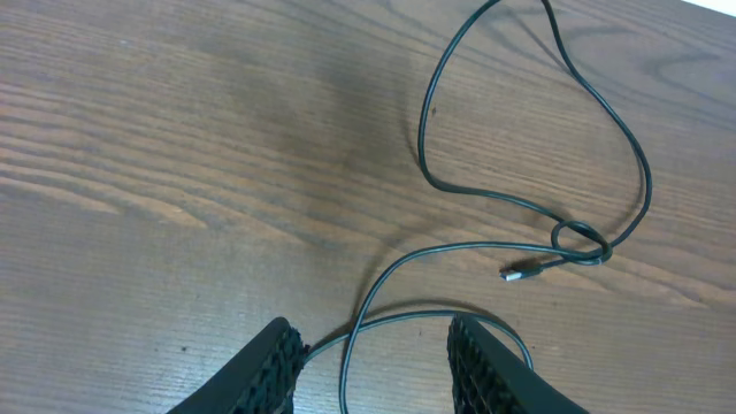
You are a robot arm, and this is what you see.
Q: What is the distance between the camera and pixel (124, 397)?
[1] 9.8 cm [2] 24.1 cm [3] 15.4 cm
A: 2
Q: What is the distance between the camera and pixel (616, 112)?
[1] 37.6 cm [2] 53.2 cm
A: 1
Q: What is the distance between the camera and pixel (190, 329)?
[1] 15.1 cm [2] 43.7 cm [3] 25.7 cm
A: 3
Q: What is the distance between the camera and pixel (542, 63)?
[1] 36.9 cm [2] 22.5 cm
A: 1
